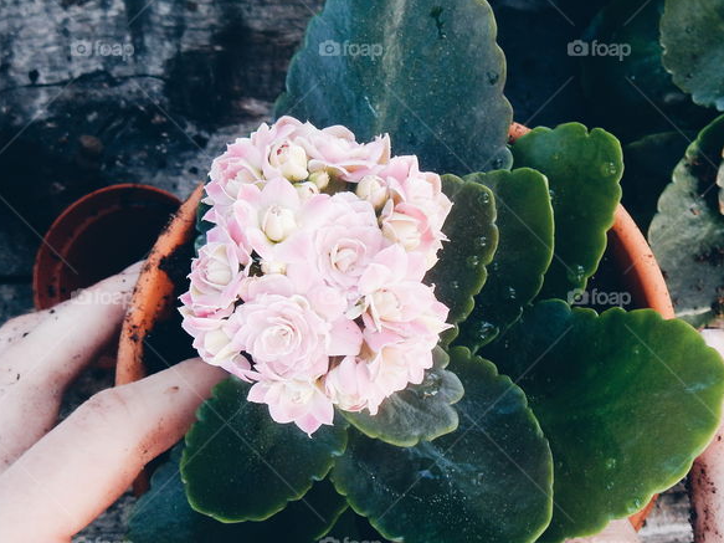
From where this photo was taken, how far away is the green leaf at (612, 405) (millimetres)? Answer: 249
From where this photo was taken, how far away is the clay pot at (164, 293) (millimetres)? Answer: 276
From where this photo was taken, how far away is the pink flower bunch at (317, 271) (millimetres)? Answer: 211
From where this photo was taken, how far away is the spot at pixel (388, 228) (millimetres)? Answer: 219
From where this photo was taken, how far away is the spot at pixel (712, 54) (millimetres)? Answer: 297
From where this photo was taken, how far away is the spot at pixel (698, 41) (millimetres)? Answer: 295
